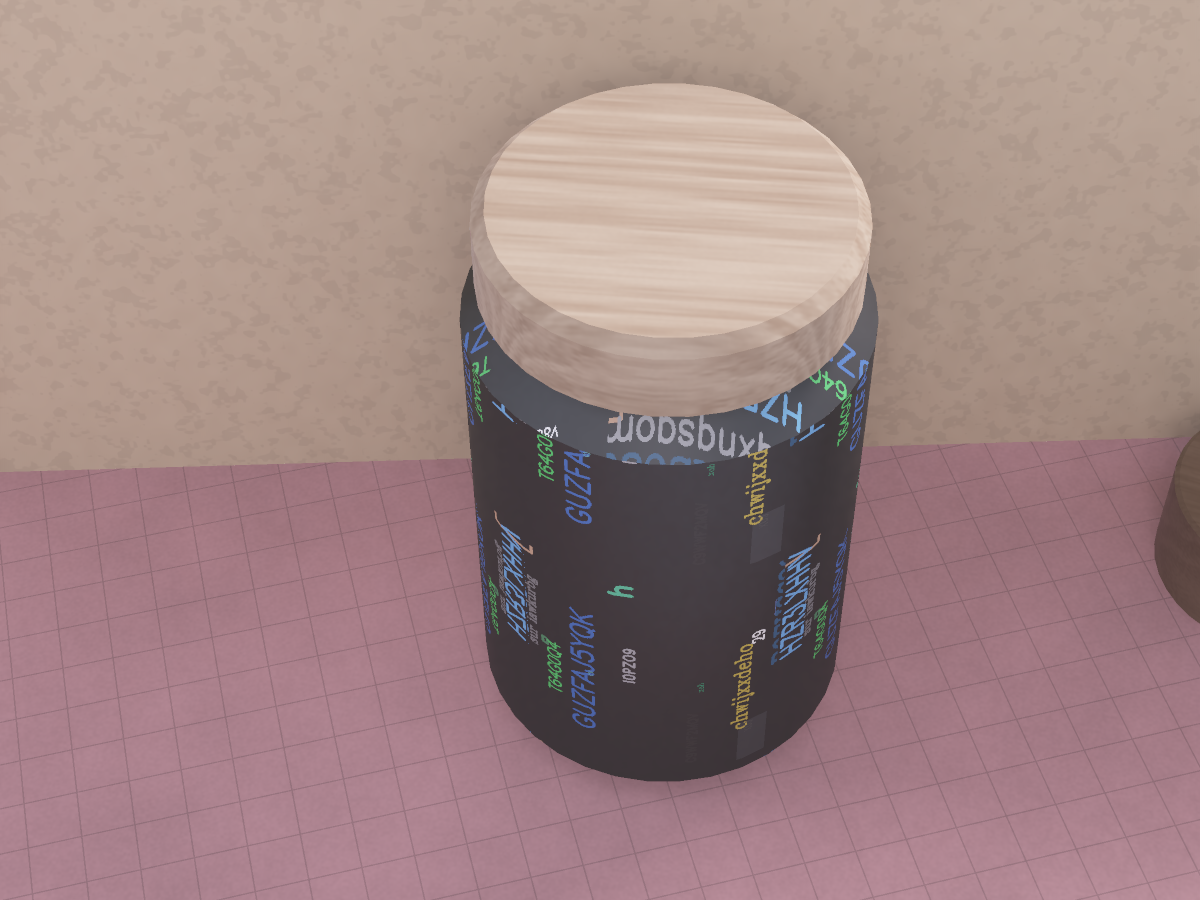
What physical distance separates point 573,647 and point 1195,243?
0.130 meters

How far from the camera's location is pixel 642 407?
28.5 cm

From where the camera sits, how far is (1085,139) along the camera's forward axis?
0.349 metres

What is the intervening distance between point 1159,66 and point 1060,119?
1.7 centimetres

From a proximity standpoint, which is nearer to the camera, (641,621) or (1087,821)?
(641,621)

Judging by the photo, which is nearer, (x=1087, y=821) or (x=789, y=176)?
(x=789, y=176)

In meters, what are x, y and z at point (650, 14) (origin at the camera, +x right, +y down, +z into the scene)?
(0.008, -0.066, 0.327)

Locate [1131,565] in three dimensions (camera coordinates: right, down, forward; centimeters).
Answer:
(9.5, 2.1, 38.5)

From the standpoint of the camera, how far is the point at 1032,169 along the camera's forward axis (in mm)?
353

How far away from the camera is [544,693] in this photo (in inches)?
13.48

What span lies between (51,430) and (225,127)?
82 mm

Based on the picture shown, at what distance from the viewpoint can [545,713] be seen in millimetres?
347

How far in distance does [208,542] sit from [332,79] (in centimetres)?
9.7

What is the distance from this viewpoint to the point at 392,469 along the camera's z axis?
0.401 meters

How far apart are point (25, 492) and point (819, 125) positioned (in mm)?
163

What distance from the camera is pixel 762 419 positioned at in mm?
291

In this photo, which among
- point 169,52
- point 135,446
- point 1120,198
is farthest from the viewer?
point 135,446

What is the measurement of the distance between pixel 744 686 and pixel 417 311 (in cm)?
9.1

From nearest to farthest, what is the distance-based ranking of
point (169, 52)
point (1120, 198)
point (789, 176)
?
point (789, 176)
point (169, 52)
point (1120, 198)

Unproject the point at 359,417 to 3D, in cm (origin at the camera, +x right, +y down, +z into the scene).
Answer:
(-4.4, -0.6, 39.3)

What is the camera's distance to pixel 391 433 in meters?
0.397

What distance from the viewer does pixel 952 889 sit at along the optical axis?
0.342m
